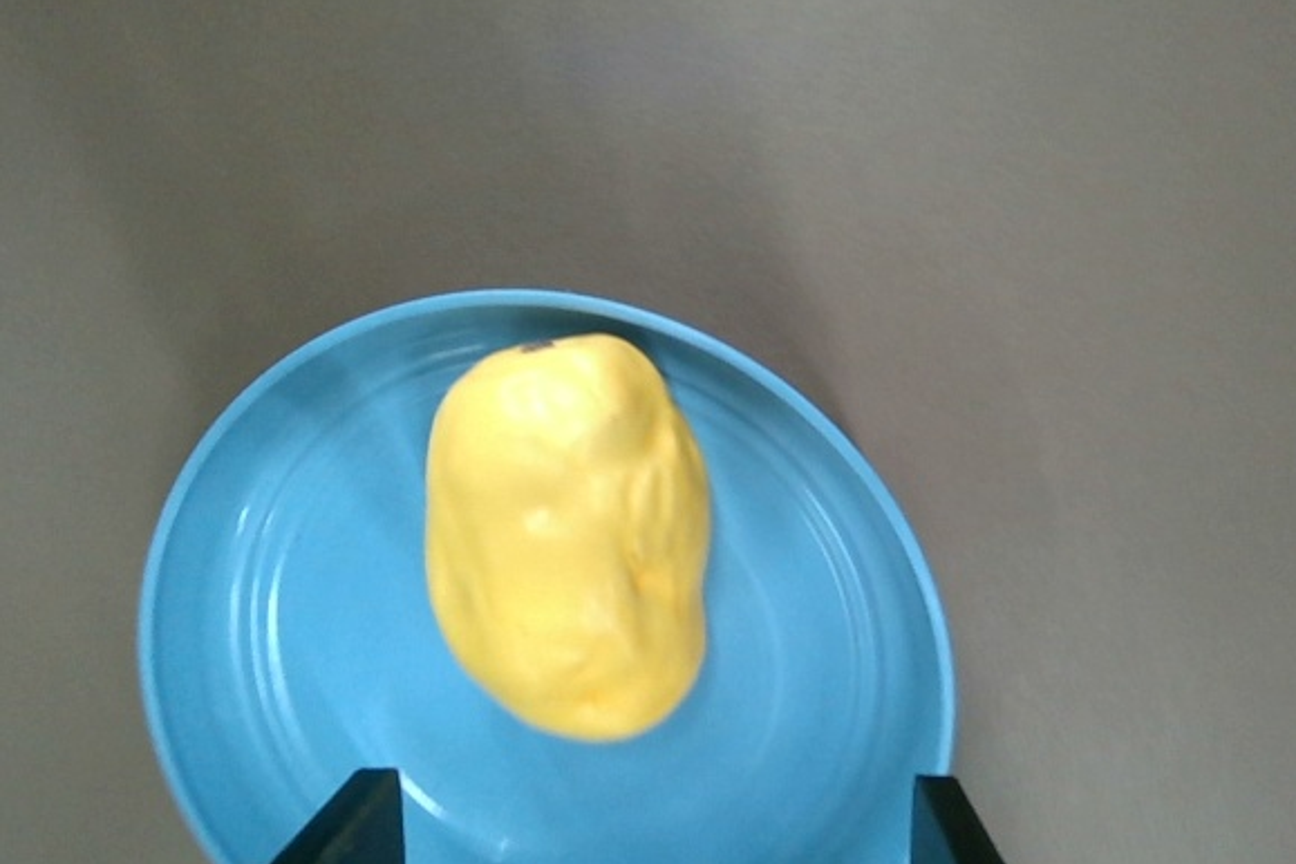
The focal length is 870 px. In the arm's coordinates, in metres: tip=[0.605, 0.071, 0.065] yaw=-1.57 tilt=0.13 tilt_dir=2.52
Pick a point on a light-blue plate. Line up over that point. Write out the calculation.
Light-blue plate: at (827, 679)
Going straight down, the gripper lands at: (683, 713)
Gap right in the image ~ 0.033 m
Gap up in the image ~ -0.004 m
Image right, in the arm's axes = (cos(yaw), sin(yaw)) = (cos(-1.57), sin(-1.57)) = (0.001, -1.000)
Image up, in the arm's axes = (-sin(yaw), cos(yaw)) = (1.000, 0.001)
Move = gap right * image right + gap up * image up = 0.033 * (0.001, -1.000) + (-0.004) * (1.000, 0.001) = (-0.004, -0.033) m
New position = tip + move = (0.605, 0.071) + (-0.004, -0.033) = (0.601, 0.038) m
Distance to move = sqrt((-0.004)**2 + (-0.033)**2) = 0.033 m
Lined up before the move (within 0.02 m)? 0.033 >= 0.02, so no
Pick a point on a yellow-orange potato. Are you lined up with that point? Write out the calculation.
Yellow-orange potato: at (574, 533)
Going straight down, the gripper lands at: (683, 713)
Gap right in the image ~ -0.018 m
Gap up in the image ~ 0.048 m
Image right, in the arm's axes = (cos(yaw), sin(yaw)) = (cos(-1.57), sin(-1.57)) = (0.001, -1.000)
Image up, in the arm's axes = (-sin(yaw), cos(yaw)) = (1.000, 0.001)
Move = gap right * image right + gap up * image up = -0.018 * (0.001, -1.000) + 0.048 * (1.000, 0.001) = (0.048, 0.018) m
New position = tip + move = (0.605, 0.071) + (0.048, 0.018) = (0.653, 0.089) m
Distance to move = sqrt(0.048**2 + 0.018**2) = 0.051 m
Lined up (within 0.02 m)? 0.051 >= 0.02, so no
